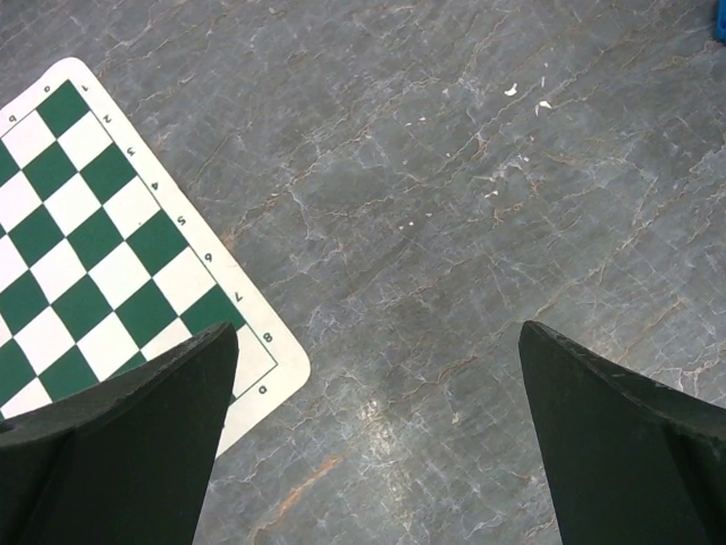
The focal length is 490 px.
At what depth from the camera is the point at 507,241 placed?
0.324m

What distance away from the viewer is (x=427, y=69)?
0.356 meters

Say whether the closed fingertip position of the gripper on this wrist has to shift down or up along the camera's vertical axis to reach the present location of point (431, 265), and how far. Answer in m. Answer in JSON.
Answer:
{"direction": "up", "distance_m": 0.024}

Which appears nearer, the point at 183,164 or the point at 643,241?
the point at 643,241

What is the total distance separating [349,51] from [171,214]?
18.0cm

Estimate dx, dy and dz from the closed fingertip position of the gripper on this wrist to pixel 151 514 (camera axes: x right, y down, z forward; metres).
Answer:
(-0.045, 0.028, -0.054)

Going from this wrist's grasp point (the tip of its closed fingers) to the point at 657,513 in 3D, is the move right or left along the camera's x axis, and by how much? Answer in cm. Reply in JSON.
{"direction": "right", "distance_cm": 4.2}

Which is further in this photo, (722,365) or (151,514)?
(722,365)

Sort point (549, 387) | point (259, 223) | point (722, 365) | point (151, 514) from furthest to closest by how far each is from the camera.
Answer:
point (259, 223), point (722, 365), point (549, 387), point (151, 514)

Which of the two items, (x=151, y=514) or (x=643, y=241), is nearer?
(x=151, y=514)

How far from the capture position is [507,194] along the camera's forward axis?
330 mm

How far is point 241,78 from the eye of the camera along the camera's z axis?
0.383 metres

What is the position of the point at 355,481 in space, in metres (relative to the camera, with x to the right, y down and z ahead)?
(-0.004, 0.135, 0.315)

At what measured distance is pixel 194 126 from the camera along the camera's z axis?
1.257 feet

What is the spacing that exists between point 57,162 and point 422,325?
316 millimetres

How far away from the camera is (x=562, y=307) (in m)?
0.310

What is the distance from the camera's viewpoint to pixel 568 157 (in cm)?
32.7

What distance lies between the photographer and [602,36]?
0.337 m

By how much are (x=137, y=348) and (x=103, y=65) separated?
235mm

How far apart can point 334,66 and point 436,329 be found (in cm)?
21.0

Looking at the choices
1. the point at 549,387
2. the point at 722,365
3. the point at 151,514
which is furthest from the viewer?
the point at 722,365

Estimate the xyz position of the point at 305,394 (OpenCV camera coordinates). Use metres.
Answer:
(-0.038, 0.082, 0.331)

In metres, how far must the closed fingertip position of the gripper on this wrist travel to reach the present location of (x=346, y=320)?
0.187

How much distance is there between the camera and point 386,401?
321 mm

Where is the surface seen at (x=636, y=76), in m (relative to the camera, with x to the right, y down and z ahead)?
(0.188, -0.135, 0.328)

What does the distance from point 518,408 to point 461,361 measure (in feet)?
0.150

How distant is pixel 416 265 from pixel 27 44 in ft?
1.258
